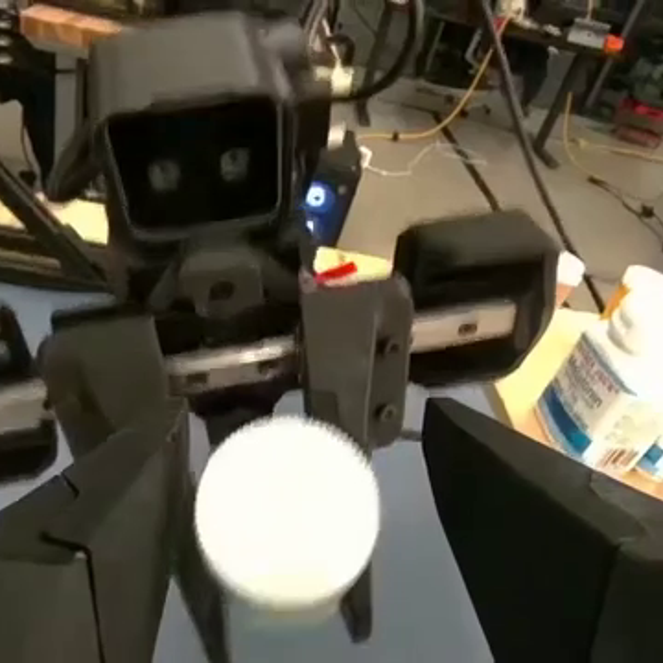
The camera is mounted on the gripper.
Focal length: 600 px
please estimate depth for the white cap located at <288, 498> The depth is 3.3 inches.
